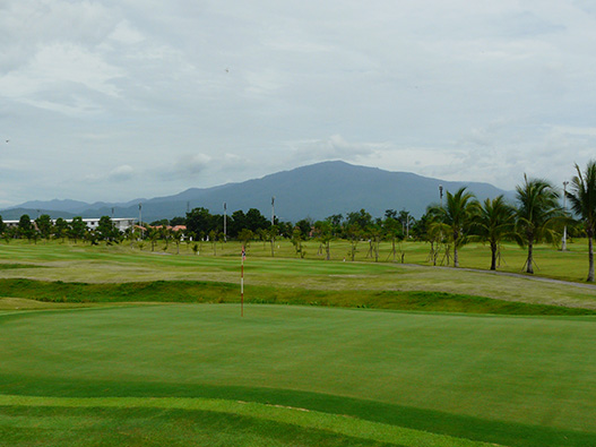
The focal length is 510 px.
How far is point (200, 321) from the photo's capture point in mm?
17113

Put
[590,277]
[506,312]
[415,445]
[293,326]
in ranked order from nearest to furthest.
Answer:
1. [415,445]
2. [293,326]
3. [506,312]
4. [590,277]

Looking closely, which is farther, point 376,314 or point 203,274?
point 203,274

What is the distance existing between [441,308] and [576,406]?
2207 cm

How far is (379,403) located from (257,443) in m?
2.16

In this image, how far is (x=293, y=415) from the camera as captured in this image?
22.6 feet

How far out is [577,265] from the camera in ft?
194

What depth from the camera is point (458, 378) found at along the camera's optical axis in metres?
8.88

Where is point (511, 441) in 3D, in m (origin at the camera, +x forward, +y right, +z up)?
(6.11, 2.55, -2.61)

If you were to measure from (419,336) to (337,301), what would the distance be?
19223 mm

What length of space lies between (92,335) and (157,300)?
21.9 m

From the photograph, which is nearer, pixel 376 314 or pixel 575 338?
pixel 575 338

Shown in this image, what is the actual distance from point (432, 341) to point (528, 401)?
16.8ft

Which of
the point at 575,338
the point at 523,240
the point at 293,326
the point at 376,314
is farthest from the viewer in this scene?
the point at 523,240

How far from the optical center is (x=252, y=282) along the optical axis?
3805cm

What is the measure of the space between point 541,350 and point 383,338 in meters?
3.63

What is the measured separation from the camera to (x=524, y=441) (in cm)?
611

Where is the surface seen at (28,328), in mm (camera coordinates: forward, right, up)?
(15971, -8436, -3300)

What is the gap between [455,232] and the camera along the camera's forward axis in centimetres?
5759

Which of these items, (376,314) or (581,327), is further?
(376,314)

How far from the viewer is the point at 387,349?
11.6 metres

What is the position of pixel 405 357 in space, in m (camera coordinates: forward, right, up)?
(10.72, 2.25, -2.80)

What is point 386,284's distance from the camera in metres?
35.6
